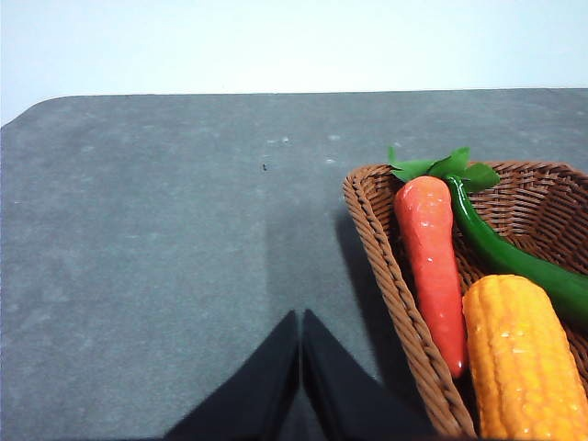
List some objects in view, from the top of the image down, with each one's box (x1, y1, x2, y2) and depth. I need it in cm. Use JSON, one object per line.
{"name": "brown wicker basket", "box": [344, 162, 588, 436], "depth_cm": 34.7}
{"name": "green chili pepper", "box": [445, 175, 588, 331], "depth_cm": 25.7}
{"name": "red chili pepper", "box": [394, 175, 467, 378], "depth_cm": 28.8}
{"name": "yellow corn cob", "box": [463, 275, 588, 441], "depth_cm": 17.9}

